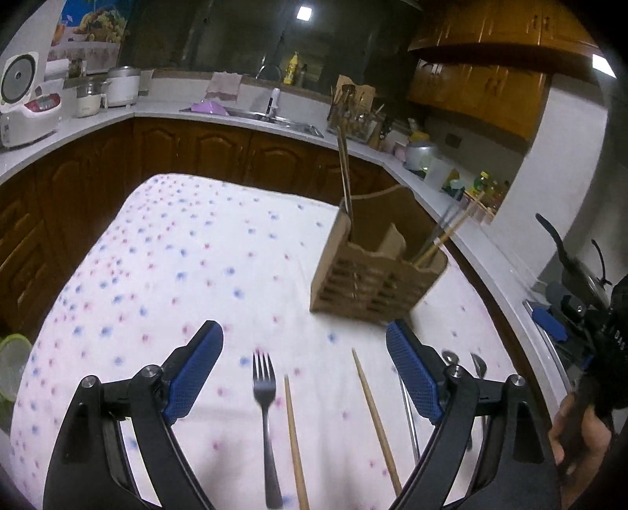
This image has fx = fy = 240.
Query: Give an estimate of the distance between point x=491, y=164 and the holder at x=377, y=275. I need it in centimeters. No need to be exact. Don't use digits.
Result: One hundred thirty-five centimetres
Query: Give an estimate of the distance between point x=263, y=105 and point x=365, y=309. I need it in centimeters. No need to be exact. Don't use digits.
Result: One hundred sixty-three centimetres
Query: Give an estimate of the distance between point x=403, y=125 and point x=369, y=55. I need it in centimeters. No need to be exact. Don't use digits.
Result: Sixty-five centimetres
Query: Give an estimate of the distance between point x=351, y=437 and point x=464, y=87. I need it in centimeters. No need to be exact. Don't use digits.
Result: One hundred fifty-six centimetres
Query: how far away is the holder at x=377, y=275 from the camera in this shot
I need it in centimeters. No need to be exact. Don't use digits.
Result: Twenty-eight centimetres
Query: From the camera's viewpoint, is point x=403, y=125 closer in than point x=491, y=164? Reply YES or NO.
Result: NO
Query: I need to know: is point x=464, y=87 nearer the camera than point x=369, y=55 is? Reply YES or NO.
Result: YES
